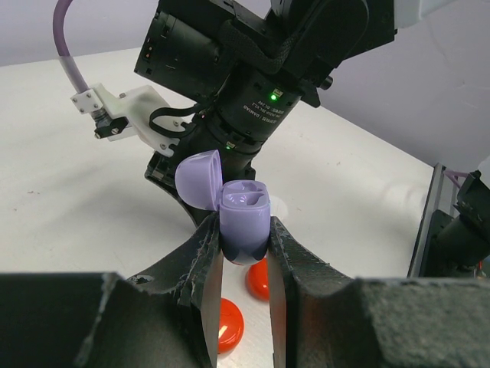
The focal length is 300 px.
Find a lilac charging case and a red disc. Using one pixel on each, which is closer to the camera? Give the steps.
Lilac charging case: at (242, 201), depth: about 11.8 cm
Red disc: at (230, 333), depth: about 26.4 cm
Compare the depths: 11.8 < 26.4
Closer to the camera: lilac charging case
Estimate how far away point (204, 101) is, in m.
0.223
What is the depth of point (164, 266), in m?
0.085
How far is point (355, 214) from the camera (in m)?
0.468
